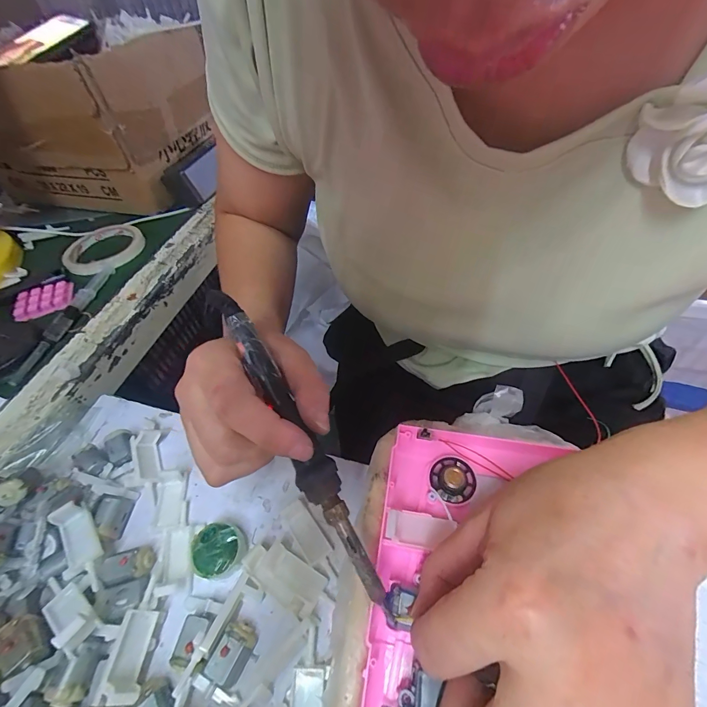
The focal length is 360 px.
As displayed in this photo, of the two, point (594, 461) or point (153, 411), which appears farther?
point (153, 411)

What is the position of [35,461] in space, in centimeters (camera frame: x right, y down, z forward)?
(-25.4, 8.6, 28.5)

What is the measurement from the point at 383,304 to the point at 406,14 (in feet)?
0.52

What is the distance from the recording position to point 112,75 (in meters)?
0.42

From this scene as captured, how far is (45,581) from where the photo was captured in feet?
0.74

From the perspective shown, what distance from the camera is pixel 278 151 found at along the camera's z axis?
27.4 centimetres

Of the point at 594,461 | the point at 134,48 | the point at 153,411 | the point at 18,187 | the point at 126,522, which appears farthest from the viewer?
the point at 18,187

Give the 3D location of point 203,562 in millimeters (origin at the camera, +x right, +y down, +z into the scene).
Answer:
(-96, 134, 229)

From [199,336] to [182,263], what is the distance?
0.59 m

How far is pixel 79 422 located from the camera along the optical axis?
1.031 ft

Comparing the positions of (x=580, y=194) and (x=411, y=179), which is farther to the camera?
(x=411, y=179)

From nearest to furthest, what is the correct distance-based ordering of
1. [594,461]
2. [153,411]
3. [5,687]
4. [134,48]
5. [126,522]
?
[594,461]
[5,687]
[126,522]
[153,411]
[134,48]

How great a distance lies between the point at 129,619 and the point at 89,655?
0.075 ft

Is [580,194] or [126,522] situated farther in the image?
[126,522]

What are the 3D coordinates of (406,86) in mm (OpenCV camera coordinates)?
(27, -139, 186)

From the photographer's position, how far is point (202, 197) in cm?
51.6

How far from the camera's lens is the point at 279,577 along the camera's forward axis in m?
0.23

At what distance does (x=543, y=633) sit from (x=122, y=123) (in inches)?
23.82

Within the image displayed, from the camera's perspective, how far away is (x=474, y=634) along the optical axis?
4.80 inches

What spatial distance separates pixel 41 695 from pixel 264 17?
0.39 meters

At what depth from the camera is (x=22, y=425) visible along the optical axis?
0.30 meters

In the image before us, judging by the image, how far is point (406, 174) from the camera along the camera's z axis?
214 mm

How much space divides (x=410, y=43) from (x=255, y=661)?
0.35 metres
